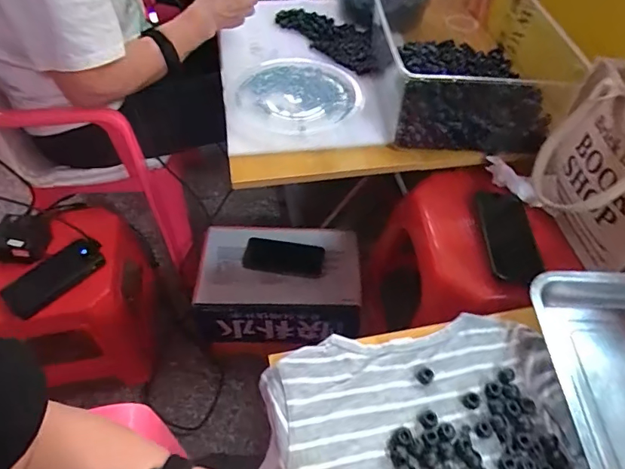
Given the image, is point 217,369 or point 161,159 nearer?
point 161,159

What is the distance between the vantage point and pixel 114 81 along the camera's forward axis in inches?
26.05

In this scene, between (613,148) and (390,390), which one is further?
(613,148)

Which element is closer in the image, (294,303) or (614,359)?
(614,359)

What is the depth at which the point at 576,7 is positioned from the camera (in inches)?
56.64

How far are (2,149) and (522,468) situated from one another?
88.4 centimetres

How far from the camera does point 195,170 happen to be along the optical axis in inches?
40.83

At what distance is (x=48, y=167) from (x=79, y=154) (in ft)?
0.202

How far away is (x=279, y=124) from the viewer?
2.388 feet

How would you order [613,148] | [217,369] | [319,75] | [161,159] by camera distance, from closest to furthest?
1. [613,148]
2. [319,75]
3. [161,159]
4. [217,369]

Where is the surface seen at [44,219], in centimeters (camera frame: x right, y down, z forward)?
(-50.8, -3.0, 87.8)

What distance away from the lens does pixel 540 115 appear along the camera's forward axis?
0.711 metres

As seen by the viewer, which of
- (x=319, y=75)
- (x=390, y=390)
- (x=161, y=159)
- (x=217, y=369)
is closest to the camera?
(x=390, y=390)

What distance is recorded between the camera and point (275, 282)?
3.012 feet

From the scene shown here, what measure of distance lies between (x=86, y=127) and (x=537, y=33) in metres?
0.847

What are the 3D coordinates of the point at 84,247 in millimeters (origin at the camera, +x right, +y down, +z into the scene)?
(-410, 23, 830)

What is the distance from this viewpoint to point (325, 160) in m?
0.691

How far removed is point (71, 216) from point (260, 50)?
0.492 metres

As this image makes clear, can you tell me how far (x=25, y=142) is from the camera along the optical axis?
2.611 ft

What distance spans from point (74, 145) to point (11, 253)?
0.714ft

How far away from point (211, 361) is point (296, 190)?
504 mm

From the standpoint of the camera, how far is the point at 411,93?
26.90 inches

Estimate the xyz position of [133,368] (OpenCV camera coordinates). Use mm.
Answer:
(-357, 266, 917)
